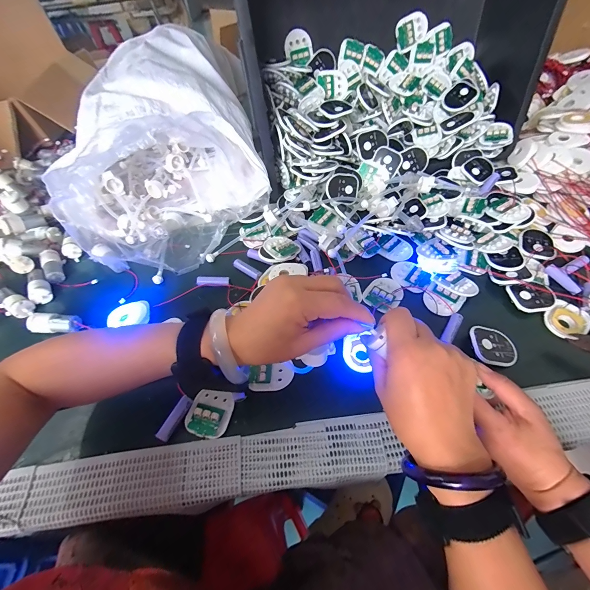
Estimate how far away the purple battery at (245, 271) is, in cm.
47.8
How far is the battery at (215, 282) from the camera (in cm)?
45.1
